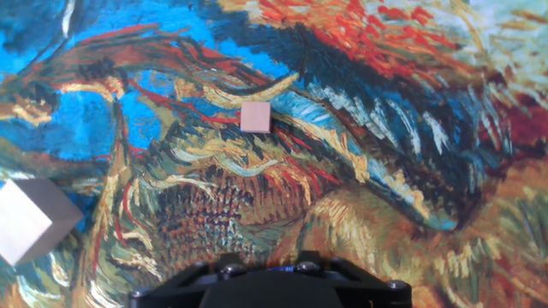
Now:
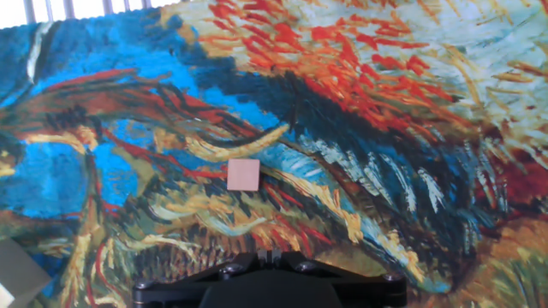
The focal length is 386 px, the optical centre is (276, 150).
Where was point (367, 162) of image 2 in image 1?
[373, 108]
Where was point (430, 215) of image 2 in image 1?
[434, 156]
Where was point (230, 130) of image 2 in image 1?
[244, 79]
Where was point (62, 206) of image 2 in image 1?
[92, 149]
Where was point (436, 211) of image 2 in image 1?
[440, 153]
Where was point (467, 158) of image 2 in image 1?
[470, 102]
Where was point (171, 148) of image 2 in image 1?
[190, 96]
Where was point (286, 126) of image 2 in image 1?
[296, 74]
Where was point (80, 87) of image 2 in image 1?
[108, 42]
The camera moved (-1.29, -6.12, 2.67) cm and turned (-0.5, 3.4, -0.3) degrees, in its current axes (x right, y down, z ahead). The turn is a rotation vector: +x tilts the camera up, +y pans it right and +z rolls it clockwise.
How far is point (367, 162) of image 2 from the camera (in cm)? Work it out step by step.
In image 1: (373, 108)
Lens distortion: small
Without the rotation = (373, 108) rotated by (0.5, -3.4, 0.3) degrees = (349, 106)
Parallax in y = 106 - 162 = -56 px
Pixels from centre = 106 - 150 = -44 px
Depth = (focal length * move down - pixels from centre * move ahead) / parallax = (386 * (-6.12) - (-44) * 2.67) / (-56) = (-2362.32 - (-117.48)) / (-56) = -2244.84 / (-56) = 40.1 cm
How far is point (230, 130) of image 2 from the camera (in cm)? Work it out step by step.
In image 1: (244, 79)
Lens distortion: small
Without the rotation = (244, 79) rotated by (0.5, -3.4, 0.3) degrees = (221, 75)
Parallax in y = 75 - 130 = -55 px
Pixels from centre = 75 - 150 = -75 px
Depth = (focal length * move down - pixels from centre * move ahead) / parallax = (386 * (-6.12) - (-75) * 2.67) / (-55) = (-2362.32 - (-200.25)) / (-55) = -2162.07 / (-55) = 39.3 cm
